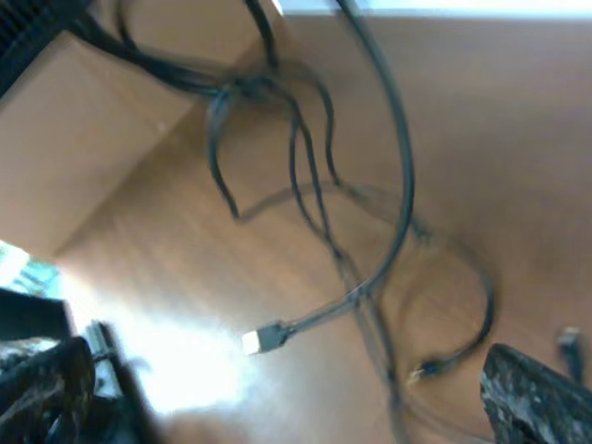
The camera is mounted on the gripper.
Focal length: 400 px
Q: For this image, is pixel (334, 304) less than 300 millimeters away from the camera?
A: Nope.
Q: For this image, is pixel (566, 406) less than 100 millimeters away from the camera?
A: Yep.
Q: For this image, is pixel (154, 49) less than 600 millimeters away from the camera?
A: Nope.
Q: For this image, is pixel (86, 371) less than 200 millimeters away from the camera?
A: Yep.
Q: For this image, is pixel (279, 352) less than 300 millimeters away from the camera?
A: Nope.
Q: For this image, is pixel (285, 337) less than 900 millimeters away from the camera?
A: Yep.
